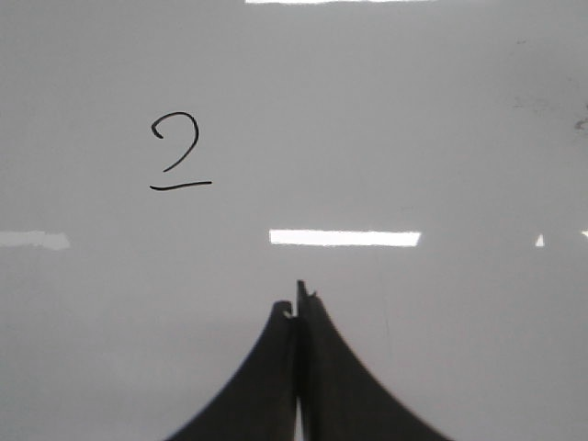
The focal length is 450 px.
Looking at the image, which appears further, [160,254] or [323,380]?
[160,254]

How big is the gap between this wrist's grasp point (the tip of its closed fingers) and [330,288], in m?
0.249

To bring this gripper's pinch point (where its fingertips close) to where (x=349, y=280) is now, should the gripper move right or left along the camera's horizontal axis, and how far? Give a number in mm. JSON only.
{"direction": "right", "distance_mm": 44}

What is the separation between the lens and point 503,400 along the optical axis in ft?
1.123

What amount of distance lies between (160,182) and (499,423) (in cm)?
32.5

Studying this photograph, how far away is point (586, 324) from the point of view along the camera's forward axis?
0.347 m

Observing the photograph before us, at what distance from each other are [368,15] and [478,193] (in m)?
0.178

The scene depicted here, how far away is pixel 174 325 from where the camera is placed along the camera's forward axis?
364 millimetres

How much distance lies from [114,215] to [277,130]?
0.504 feet

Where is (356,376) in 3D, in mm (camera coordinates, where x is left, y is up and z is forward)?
(-11, -28, 78)

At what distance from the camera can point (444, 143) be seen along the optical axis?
37.4 centimetres

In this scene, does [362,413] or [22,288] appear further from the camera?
[22,288]

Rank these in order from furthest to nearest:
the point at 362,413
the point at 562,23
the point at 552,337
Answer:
the point at 562,23 → the point at 552,337 → the point at 362,413

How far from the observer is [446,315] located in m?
0.354

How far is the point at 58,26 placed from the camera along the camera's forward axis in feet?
1.337

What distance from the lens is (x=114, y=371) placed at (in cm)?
36.2

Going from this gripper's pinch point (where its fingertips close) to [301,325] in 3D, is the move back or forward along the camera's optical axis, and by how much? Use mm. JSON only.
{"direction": "back", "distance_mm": 20}

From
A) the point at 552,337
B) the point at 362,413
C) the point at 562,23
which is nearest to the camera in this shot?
the point at 362,413

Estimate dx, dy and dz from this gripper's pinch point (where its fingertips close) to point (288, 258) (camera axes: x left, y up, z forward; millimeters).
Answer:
(6, -8, 251)

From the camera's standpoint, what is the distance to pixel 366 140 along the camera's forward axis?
37.9 cm

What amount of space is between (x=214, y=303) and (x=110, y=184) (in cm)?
13.5

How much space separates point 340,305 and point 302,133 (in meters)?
0.145

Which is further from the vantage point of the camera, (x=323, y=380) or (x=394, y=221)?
(x=394, y=221)

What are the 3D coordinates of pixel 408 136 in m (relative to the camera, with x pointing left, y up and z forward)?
(-0.097, 0.061, 0.377)

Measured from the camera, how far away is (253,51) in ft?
1.295

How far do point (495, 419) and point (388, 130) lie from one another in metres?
0.237

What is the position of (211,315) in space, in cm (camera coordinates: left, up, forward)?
(6.4, -8.5, 36.4)
